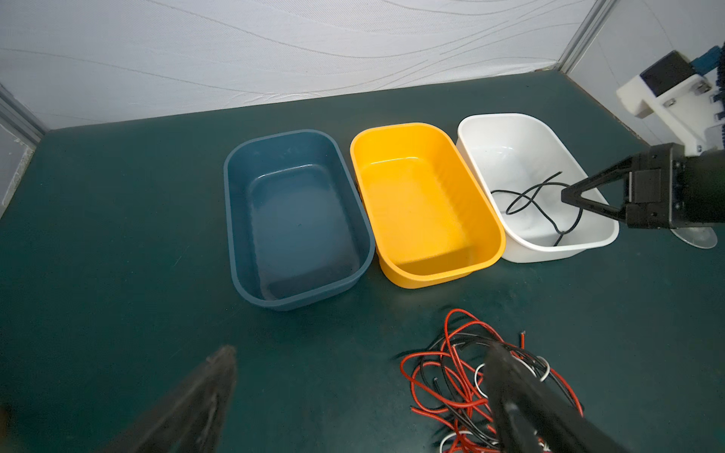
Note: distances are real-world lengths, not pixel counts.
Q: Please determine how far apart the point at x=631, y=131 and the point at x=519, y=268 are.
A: approx. 17.8 inches
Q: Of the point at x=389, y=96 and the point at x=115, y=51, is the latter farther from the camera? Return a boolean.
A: false
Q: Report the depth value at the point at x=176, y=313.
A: approx. 12.2 inches
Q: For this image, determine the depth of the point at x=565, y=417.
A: approx. 2.5 inches
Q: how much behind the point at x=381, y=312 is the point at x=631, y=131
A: approx. 8.2 inches
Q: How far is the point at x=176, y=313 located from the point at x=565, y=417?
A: approx. 14.8 inches
